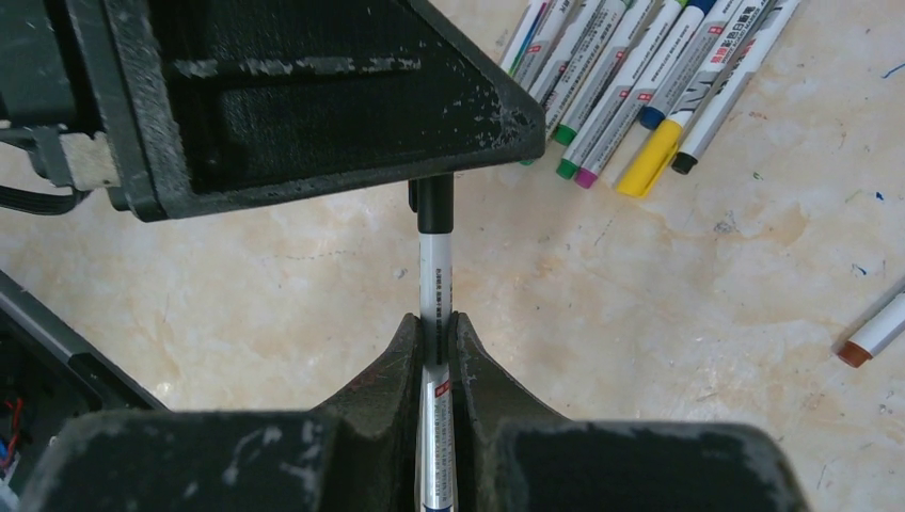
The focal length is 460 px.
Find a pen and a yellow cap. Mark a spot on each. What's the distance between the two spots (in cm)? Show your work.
Pen: at (699, 138), depth ≈ 22.0 cm
Yellow cap: at (661, 148), depth ≈ 22.5 cm
Offset across the image ≈ 1.7 cm
Depth offset = 22.5 − 22.0 = 0.5 cm
Straight-line distance = √(offset across the image² + depth offset²) = √(1.7² + 0.5²) = 1.8 cm
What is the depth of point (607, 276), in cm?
23.8
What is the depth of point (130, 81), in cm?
7.4
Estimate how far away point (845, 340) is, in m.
0.206
